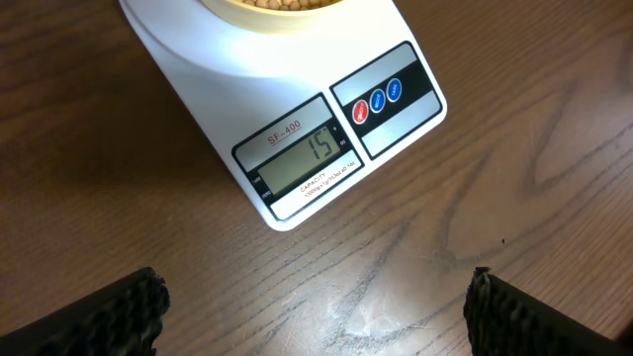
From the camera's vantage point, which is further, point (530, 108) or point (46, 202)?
point (530, 108)

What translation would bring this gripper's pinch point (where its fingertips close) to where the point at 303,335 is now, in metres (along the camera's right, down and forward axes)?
(-0.010, 0.072, 0.120)

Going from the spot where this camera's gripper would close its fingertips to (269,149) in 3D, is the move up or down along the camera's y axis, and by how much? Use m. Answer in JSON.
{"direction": "up", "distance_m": 0.051}

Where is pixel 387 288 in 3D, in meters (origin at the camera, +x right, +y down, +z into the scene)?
(0.049, 0.079, 0.230)

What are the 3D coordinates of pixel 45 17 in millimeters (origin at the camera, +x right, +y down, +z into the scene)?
(-163, -96, 190)

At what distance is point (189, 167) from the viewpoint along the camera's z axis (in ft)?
0.668

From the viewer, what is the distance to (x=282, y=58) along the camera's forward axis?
0.621 ft

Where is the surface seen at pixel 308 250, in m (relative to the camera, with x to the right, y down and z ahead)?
(-0.008, 0.049, 0.218)

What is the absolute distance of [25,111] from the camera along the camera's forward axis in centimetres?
18.5

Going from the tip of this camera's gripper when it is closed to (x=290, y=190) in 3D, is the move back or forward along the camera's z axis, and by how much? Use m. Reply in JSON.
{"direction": "forward", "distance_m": 0.105}

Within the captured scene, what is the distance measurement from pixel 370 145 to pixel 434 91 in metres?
0.062

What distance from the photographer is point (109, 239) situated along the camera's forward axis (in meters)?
0.192

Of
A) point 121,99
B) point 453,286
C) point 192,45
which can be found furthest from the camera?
point 453,286

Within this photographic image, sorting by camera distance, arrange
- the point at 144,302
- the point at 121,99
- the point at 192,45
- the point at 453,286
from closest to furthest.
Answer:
the point at 144,302 → the point at 192,45 → the point at 121,99 → the point at 453,286

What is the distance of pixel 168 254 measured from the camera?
19.9cm

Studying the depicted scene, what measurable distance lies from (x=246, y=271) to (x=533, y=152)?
0.245m

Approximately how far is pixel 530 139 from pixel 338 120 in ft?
0.565

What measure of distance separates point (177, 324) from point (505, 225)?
0.249 metres

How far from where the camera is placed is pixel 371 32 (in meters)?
0.210

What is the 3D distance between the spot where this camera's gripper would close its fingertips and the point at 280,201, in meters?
0.107

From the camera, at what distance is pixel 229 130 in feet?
0.619

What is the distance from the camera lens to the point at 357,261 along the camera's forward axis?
0.226 metres

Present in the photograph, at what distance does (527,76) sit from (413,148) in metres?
0.124

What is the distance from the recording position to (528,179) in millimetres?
261

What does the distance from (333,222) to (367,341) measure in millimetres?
88

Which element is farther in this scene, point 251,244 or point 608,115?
point 608,115
